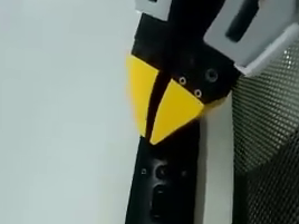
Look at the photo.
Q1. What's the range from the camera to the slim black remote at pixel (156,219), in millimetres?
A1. 124

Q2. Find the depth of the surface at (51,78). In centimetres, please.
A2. 20.5

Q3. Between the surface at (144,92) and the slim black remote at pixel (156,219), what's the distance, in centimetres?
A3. 7.3

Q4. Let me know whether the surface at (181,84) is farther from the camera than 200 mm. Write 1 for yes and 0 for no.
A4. 0

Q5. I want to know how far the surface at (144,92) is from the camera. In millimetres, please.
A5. 130

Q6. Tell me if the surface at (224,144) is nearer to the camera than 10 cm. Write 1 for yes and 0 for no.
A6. 0

